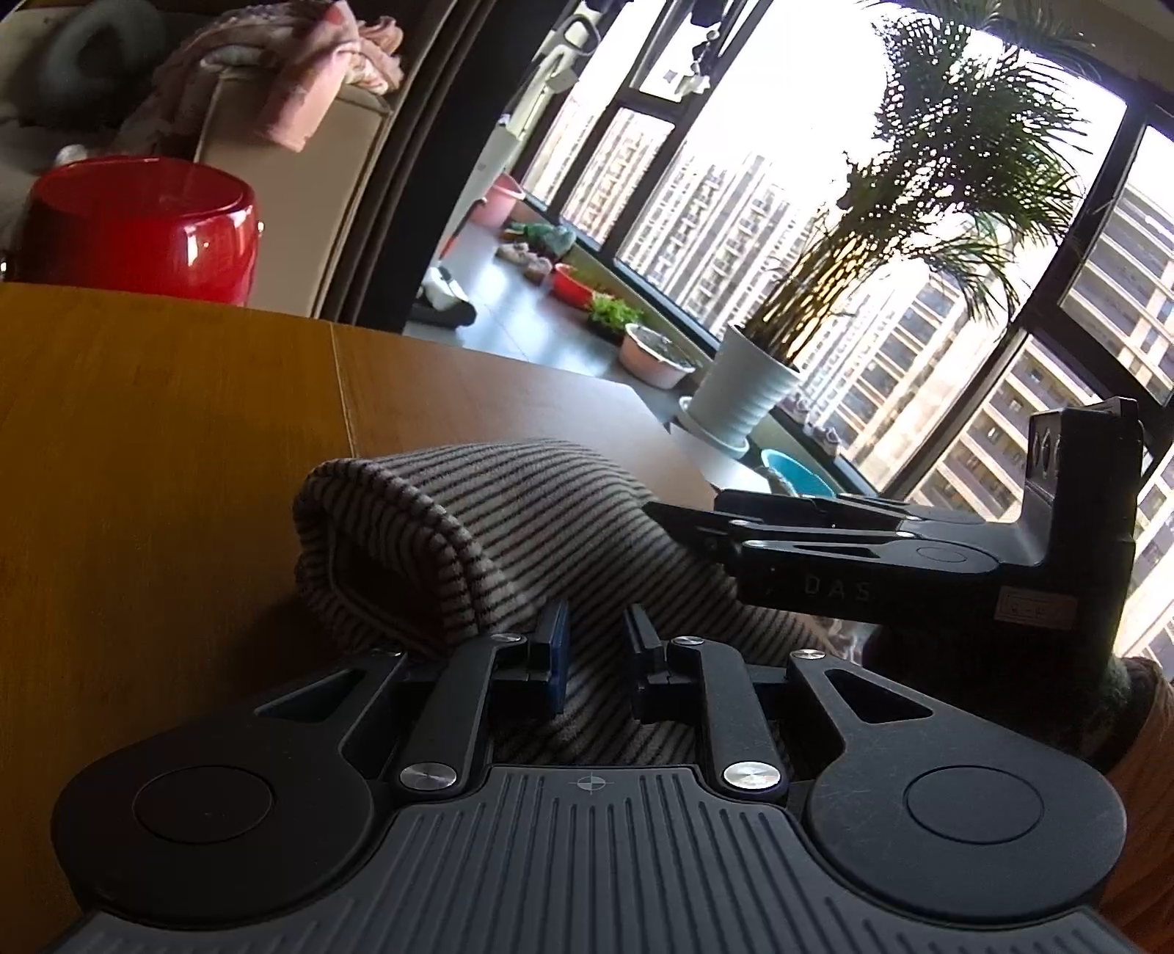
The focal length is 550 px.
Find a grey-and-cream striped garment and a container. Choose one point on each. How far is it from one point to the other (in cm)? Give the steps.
Grey-and-cream striped garment: pixel (425, 551), depth ≈ 13.0 cm
Container: pixel (650, 352), depth ≈ 218.6 cm
Gap in the image plane ≈ 62.5 cm
Depth gap = 218.6 − 13.0 = 205.6 cm
Total distance = √(gap in the image plane² + depth gap²) = √(62.5² + 205.6²) = 214.9 cm
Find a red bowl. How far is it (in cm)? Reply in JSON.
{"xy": [569, 289], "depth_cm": 258.2}
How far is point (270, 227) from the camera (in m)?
0.566
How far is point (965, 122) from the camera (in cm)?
124.8
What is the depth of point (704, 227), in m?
2.508
